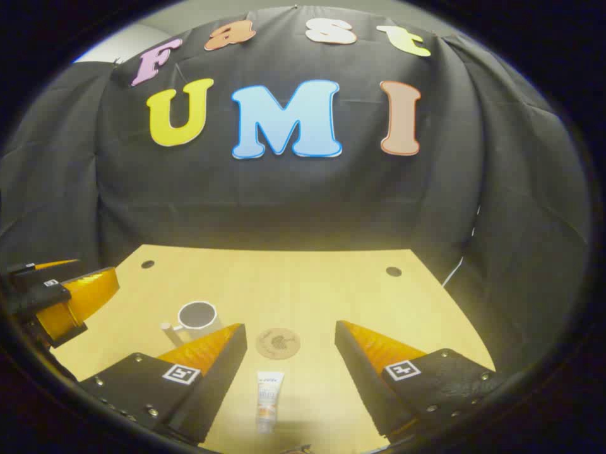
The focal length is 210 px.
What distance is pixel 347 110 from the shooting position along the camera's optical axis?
1.783ft

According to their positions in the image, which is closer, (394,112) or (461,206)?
(394,112)

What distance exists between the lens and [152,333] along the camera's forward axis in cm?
31.3

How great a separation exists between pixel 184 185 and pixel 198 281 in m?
0.411

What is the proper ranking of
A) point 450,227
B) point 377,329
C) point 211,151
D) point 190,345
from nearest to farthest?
point 190,345 → point 377,329 → point 211,151 → point 450,227

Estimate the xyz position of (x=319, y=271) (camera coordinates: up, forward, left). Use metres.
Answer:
(-0.156, 0.613, -0.053)

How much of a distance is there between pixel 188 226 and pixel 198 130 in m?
0.429

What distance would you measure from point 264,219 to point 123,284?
0.583 metres

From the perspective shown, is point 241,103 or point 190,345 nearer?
point 190,345

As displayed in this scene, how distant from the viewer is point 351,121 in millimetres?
559

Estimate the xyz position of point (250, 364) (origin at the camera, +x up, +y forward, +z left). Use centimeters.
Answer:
(-29.9, 29.4, 9.5)

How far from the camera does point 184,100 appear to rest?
0.505 meters

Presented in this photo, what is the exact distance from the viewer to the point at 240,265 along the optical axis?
0.629 meters

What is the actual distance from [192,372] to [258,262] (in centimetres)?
60.8

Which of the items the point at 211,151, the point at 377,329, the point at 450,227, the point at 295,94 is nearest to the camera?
the point at 377,329

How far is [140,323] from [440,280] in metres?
1.164

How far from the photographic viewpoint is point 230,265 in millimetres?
627

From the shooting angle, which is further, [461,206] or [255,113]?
[461,206]

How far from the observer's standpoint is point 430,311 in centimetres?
41.5

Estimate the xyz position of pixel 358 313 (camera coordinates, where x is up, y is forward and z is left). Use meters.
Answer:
(-0.237, 0.440, -0.139)

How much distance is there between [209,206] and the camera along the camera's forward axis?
0.693m

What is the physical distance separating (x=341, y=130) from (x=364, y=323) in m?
0.624

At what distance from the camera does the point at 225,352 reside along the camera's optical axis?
0.088 metres
